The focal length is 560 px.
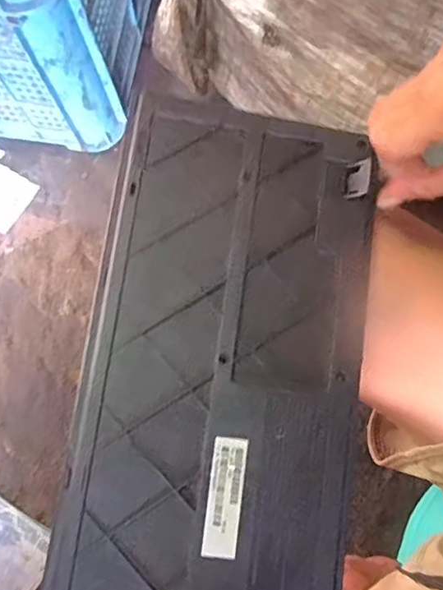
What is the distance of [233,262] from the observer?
0.319 metres

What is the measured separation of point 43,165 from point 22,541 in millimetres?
553

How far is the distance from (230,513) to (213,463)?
0.027 metres

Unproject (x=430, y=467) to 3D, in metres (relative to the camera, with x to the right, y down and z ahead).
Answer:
(0.185, 0.155, 0.467)

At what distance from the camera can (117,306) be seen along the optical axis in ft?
1.011

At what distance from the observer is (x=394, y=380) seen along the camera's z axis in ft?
1.273

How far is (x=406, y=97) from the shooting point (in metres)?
0.295

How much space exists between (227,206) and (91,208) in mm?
601

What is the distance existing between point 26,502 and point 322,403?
0.594m

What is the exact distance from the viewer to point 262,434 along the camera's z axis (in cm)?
29.1

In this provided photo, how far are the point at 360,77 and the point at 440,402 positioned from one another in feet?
1.301

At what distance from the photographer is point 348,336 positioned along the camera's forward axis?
31.4 centimetres

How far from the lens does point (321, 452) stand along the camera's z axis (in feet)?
0.950

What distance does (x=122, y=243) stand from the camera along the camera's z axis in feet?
1.041

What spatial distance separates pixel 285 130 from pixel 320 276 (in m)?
0.092

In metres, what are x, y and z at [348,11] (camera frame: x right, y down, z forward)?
(0.125, -0.266, 0.573)

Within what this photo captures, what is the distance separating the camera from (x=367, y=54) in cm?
61.1

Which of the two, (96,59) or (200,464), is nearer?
(200,464)

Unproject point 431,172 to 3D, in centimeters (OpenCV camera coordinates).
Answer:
(11.5, -6.4, 30.9)
